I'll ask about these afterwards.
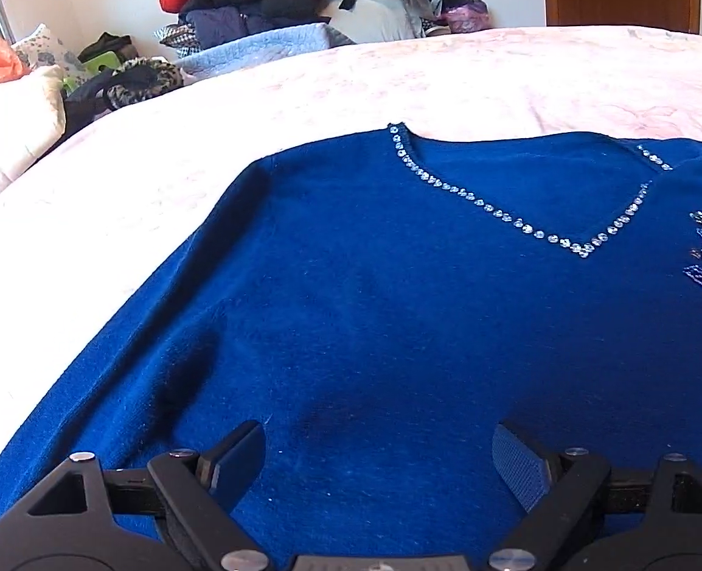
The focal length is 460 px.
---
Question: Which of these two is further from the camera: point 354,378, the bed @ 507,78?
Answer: the bed @ 507,78

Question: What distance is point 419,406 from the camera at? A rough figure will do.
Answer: 167 mm

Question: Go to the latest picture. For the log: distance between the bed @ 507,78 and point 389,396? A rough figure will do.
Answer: 377 mm

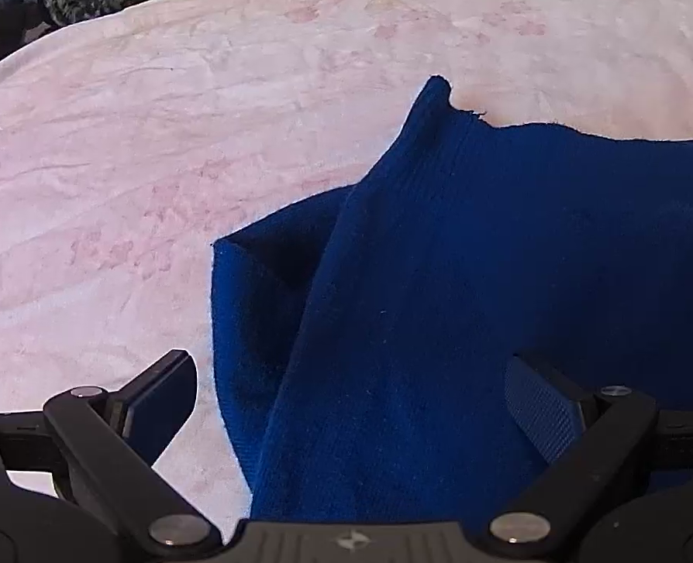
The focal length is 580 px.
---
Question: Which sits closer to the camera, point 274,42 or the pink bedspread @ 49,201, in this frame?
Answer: the pink bedspread @ 49,201

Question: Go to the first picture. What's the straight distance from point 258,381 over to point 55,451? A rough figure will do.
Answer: 109 mm

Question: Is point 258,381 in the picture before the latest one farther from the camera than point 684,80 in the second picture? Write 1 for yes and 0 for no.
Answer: 0

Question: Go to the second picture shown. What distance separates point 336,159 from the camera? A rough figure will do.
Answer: 288 mm

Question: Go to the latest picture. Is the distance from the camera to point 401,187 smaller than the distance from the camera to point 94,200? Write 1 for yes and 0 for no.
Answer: 1

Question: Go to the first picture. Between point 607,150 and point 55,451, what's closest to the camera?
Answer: point 55,451

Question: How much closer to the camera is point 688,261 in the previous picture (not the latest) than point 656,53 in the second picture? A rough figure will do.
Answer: 119 mm

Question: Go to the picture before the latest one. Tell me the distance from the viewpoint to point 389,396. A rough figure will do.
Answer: 173 mm

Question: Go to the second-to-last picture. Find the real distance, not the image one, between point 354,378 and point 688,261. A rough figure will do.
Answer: 181 mm

